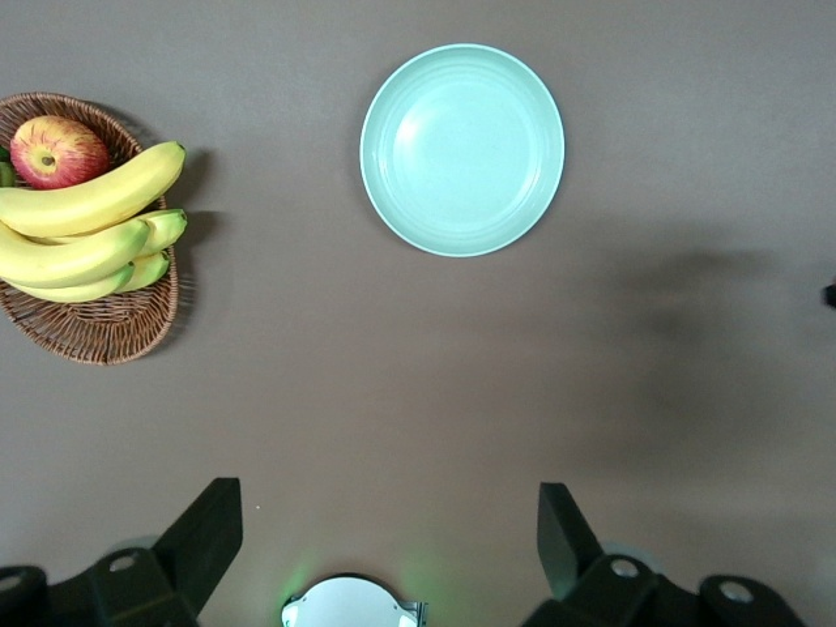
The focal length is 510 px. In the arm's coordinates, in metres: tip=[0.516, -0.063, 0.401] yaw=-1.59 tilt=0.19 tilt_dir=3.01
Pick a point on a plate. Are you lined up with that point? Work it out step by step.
Plate: at (463, 127)
Spot straight below the gripper: (419, 272)
Error right in the picture ≈ 0.046 m
Error up in the picture ≈ 0.149 m
Picture right, in the arm's axes = (cos(yaw), sin(yaw)) = (cos(-1.59), sin(-1.59)) = (-0.019, -1.000)
Picture up, in the arm's axes = (-sin(yaw), cos(yaw)) = (1.000, -0.019)
Move = error right × picture right + error up × picture up = 0.046 × (-0.019, -1.000) + 0.149 × (1.000, -0.019) = (0.148, -0.049) m
Goal = tip + move = (0.516, -0.063) + (0.148, -0.049) = (0.664, -0.112) m
Length of the move = √(0.148² + (-0.049)²) = 0.156 m
Lined up (within 0.02 m)? 0.156 ≥ 0.02, so no
